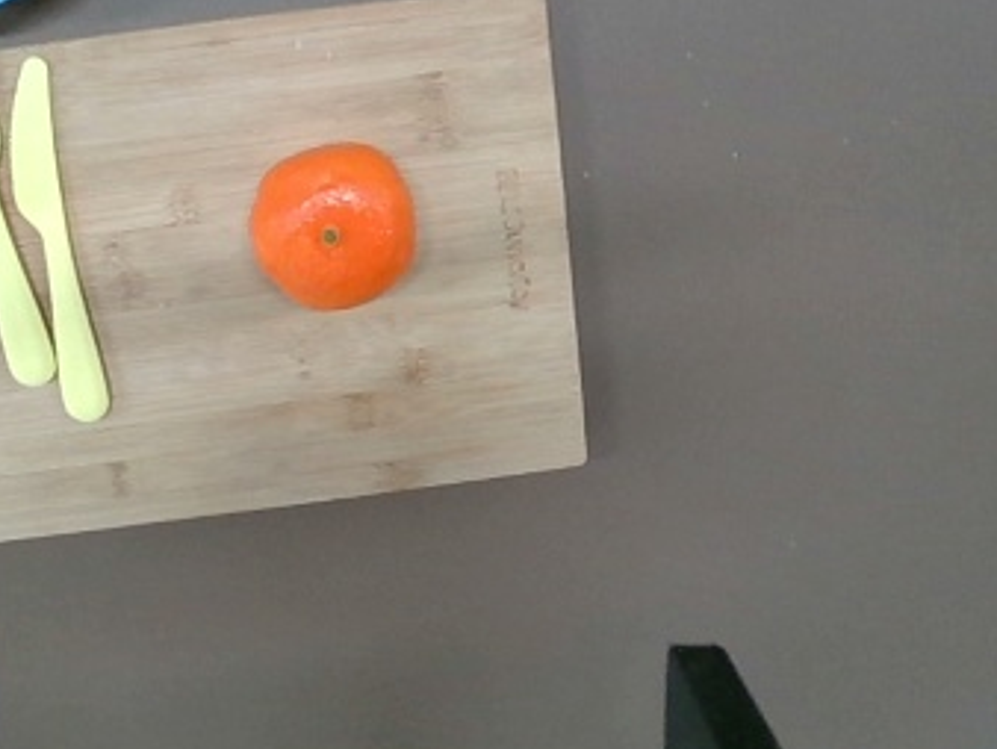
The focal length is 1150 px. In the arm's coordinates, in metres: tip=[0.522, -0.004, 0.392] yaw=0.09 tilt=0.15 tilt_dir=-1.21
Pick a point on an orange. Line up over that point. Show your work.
Orange: at (331, 213)
Spot straight below the gripper: (347, 207)
Offset right in the picture ≈ -0.006 m
Offset up in the picture ≈ -0.002 m
Picture right, in the arm's axes = (cos(yaw), sin(yaw)) = (cos(0.09), sin(0.09)) = (0.996, 0.090)
Picture up, in the arm's axes = (-sin(yaw), cos(yaw)) = (-0.090, 0.996)
Move = offset right · picture right + offset up · picture up = -0.006 · (0.996, 0.090) + (-0.002) · (-0.090, 0.996) = (-0.006, -0.003) m
Goal = tip + move = (0.522, -0.004) + (-0.006, -0.003) = (0.516, -0.007) m
Distance to move = √((-0.006)² + (-0.003)²) = 0.007 m
Lined up before the move (within 0.02 m)? 0.007 < 0.02, so yes
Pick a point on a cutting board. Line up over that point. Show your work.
Cutting board: at (255, 402)
Spot straight below the gripper: (347, 207)
Offset right in the picture ≈ -0.049 m
Offset up in the picture ≈ -0.106 m
Picture right, in the arm's axes = (cos(yaw), sin(yaw)) = (cos(0.09), sin(0.09)) = (0.996, 0.090)
Picture up, in the arm's axes = (-sin(yaw), cos(yaw)) = (-0.090, 0.996)
Move = offset right · picture right + offset up · picture up = -0.049 · (0.996, 0.090) + (-0.106) · (-0.090, 0.996) = (-0.039, -0.110) m
Goal = tip + move = (0.522, -0.004) + (-0.039, -0.110) = (0.483, -0.114) m
Distance to move = √((-0.039)² + (-0.110)²) = 0.117 m
Lined up before the move (within 0.02 m)? 0.117 ≥ 0.02, so no
